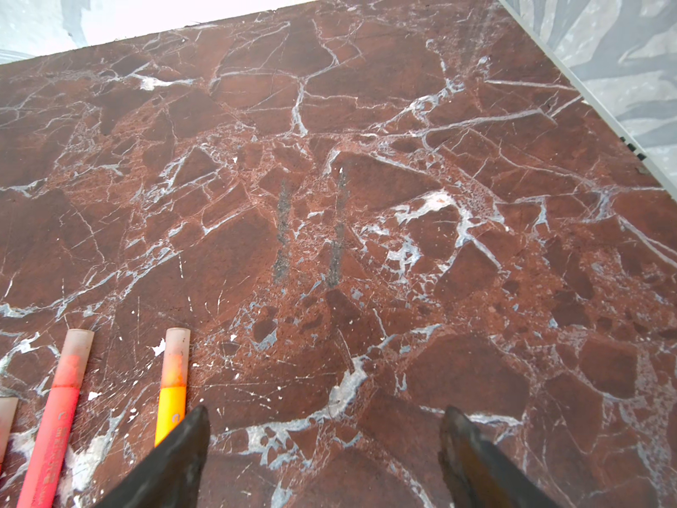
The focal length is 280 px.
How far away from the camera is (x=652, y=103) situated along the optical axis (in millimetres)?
307

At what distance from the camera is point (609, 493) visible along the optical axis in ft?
0.53

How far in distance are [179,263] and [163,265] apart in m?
0.01

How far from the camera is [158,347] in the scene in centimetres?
19.5

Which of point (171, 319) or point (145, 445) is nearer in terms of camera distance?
point (145, 445)

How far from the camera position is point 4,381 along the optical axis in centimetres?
18.6

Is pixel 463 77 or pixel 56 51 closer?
pixel 463 77

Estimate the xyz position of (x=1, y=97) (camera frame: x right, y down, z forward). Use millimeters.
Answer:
(-407, -178, 321)

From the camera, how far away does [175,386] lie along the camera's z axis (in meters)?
0.17

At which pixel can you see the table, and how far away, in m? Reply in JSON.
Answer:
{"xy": [364, 131], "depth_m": 0.281}

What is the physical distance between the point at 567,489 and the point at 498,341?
0.249ft

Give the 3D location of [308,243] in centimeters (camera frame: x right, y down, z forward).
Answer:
(-2.5, -0.8, 23.0)

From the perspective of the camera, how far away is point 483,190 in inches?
9.79

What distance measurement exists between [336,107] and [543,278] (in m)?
0.23

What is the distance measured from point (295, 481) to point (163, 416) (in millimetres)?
87

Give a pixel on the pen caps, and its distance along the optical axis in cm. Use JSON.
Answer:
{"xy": [177, 347], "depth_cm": 18.5}

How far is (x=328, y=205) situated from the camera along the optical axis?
0.24m

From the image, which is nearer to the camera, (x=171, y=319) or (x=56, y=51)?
(x=171, y=319)

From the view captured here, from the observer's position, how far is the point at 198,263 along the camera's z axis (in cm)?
22.3
